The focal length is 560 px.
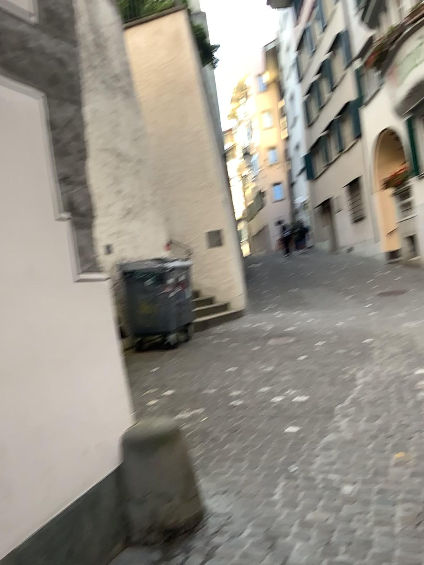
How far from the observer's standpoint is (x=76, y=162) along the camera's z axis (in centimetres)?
272

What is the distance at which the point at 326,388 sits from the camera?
483 cm

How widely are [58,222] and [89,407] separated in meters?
0.84

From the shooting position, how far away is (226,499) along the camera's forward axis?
2.91 metres

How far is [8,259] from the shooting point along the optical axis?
2.19 meters

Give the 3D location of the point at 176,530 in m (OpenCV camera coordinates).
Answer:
(-0.16, 1.13, 2.58)

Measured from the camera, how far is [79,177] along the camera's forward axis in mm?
2732

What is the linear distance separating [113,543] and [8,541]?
65 cm

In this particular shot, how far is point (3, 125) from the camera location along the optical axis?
88.5 inches

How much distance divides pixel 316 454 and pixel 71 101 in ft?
7.92

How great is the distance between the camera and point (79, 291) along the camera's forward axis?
8.53 ft

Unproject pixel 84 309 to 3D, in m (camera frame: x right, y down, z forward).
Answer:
(-0.59, 0.13, 2.62)

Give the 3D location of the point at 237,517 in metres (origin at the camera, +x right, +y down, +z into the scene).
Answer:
(0.12, 1.12, 2.69)

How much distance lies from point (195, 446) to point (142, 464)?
4.01ft

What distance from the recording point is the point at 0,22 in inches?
90.6

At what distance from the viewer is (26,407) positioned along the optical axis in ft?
7.14

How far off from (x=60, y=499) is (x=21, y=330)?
69cm

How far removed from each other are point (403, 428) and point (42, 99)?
292 centimetres
